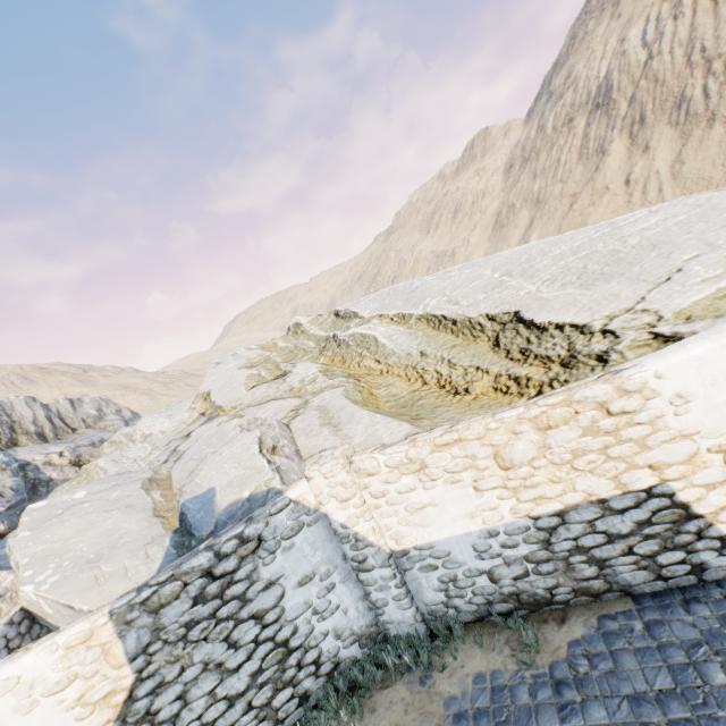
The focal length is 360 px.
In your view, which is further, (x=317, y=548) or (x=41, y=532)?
(x=41, y=532)

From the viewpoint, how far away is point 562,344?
727cm

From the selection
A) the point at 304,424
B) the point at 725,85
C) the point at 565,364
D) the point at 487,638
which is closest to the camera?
the point at 487,638

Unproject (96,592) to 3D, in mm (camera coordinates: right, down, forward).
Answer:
(-4342, 3750, 5926)

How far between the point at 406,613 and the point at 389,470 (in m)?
2.36

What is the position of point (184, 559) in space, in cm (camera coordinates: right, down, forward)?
(-253, 279, 514)

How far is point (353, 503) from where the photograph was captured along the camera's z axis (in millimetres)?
5465

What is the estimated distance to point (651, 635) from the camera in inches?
172

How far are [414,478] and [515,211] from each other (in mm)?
55963

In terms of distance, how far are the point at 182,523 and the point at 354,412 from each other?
4.15 m

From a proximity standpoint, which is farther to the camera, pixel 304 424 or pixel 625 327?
pixel 304 424

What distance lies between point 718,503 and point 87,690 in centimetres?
818

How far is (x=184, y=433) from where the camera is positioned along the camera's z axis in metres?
13.8

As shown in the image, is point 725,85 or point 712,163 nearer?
point 712,163

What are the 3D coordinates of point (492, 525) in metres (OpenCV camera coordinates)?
(1.85, 2.32, 5.17)

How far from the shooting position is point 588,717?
3.92 metres

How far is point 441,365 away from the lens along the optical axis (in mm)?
9312

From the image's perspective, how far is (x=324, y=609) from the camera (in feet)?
18.5

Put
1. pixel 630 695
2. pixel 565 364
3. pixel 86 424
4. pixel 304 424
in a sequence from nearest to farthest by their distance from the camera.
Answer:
pixel 630 695, pixel 565 364, pixel 304 424, pixel 86 424

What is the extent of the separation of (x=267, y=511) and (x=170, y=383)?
225 feet

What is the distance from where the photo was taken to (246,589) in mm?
5277

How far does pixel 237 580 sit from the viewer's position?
17.2ft

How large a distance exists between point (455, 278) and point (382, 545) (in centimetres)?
816
